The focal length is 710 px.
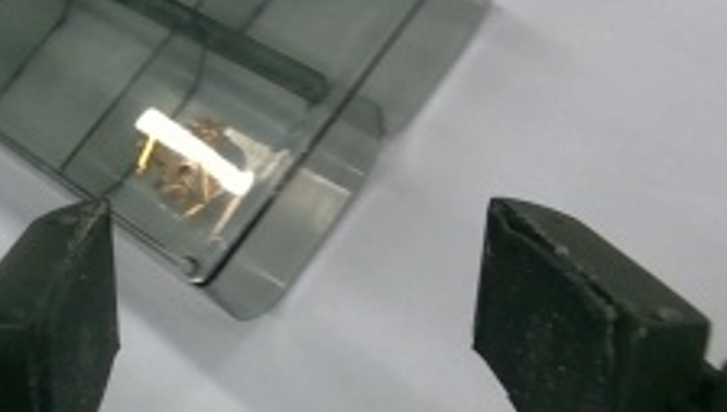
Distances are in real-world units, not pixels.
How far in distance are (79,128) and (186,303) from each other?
0.223 ft

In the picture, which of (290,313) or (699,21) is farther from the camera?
(699,21)

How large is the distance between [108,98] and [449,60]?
102 mm

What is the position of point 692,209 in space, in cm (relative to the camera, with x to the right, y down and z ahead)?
(7.8, 0.1, 18.3)

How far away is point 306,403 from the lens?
17.1 cm

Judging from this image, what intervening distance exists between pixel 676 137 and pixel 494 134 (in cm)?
4.4

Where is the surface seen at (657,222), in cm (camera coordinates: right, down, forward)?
(7.0, 0.4, 18.2)

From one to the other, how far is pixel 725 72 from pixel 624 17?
29 mm

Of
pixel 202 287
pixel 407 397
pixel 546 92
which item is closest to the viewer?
pixel 202 287

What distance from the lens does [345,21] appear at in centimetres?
21.2

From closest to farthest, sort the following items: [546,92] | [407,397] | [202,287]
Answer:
[202,287] < [407,397] < [546,92]

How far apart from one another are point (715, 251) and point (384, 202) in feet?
0.257

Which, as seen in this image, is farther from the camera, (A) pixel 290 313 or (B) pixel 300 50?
(B) pixel 300 50

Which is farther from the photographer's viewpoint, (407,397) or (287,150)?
(407,397)

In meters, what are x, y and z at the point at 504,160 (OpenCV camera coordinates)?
(0.036, -0.012, 0.193)

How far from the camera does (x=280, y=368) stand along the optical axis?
17.5 cm

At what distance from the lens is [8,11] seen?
0.674ft

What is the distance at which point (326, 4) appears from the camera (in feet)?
0.708

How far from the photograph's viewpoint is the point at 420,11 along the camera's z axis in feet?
0.534

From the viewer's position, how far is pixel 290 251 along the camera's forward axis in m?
0.170

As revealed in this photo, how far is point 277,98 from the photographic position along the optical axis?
0.203m

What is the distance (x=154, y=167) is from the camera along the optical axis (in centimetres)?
19.9

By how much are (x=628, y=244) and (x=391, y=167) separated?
0.061 m
